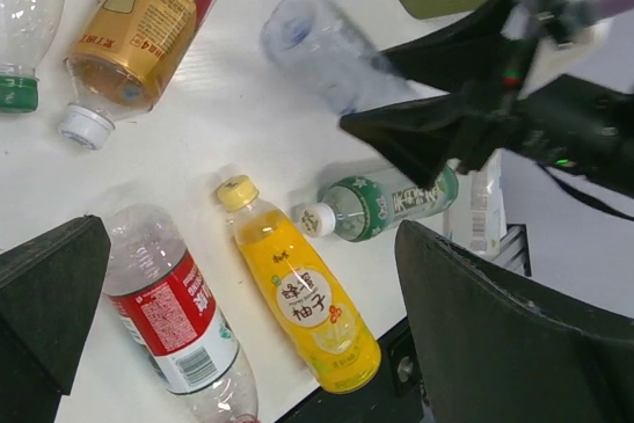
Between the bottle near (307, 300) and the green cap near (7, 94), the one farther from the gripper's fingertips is the bottle.
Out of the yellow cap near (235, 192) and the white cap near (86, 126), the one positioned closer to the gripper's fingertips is the white cap.
